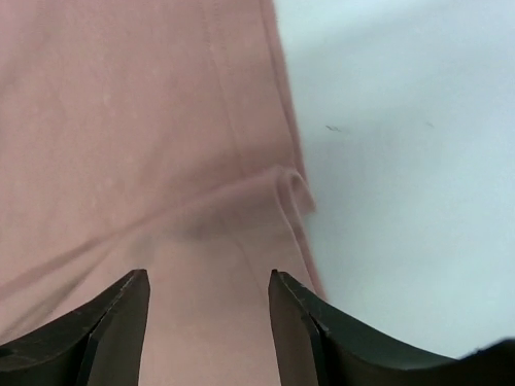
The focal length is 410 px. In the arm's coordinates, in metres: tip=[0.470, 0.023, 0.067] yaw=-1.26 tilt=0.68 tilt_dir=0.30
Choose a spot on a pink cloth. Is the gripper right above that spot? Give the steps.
Pink cloth: at (84, 129)
Going straight down, the gripper lands at: (207, 242)
Offset right in the picture ~ -0.059 m
Offset up in the picture ~ 0.058 m
Picture right, in the arm's axes = (cos(yaw), sin(yaw)) = (cos(-1.26), sin(-1.26)) = (0.306, -0.952)
Picture up, in the arm's axes = (-sin(yaw), cos(yaw)) = (0.952, 0.306)
Move = offset right * picture right + offset up * picture up = -0.059 * (0.306, -0.952) + 0.058 * (0.952, 0.306) = (0.037, 0.074) m
Goal = tip + move = (0.470, 0.023) + (0.037, 0.074) = (0.507, 0.097) m
Length of the move = sqrt(0.037**2 + 0.074**2) = 0.083 m
Lined up (within 0.02 m)? 0.083 >= 0.02, so no
